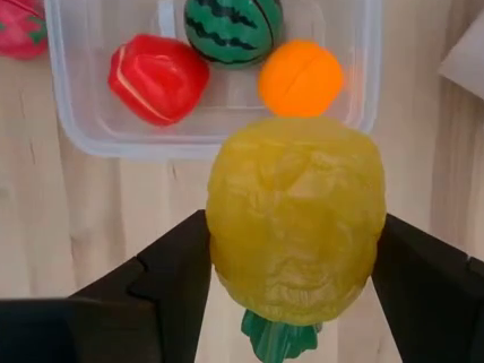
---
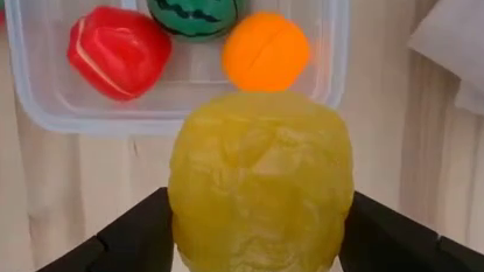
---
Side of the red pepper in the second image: left.
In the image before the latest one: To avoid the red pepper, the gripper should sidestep right.
